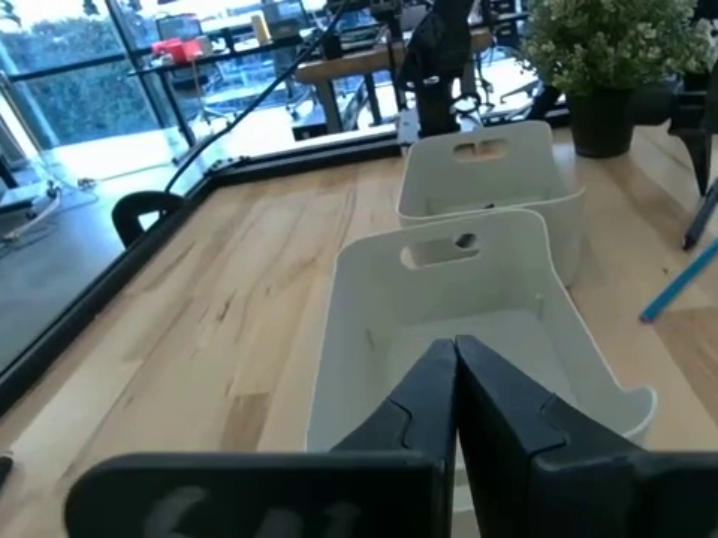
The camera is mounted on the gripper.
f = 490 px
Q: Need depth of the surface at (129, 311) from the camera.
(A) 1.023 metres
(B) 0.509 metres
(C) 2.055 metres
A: B
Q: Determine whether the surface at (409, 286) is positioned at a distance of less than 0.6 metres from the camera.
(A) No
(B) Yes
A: B
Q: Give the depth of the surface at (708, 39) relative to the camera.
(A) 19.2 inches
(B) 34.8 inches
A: A
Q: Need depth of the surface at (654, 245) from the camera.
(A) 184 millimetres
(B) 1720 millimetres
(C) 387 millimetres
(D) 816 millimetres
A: C
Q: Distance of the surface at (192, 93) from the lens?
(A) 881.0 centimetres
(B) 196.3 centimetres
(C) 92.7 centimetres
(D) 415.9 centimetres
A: D
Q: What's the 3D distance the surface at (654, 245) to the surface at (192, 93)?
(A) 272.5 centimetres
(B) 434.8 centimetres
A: B
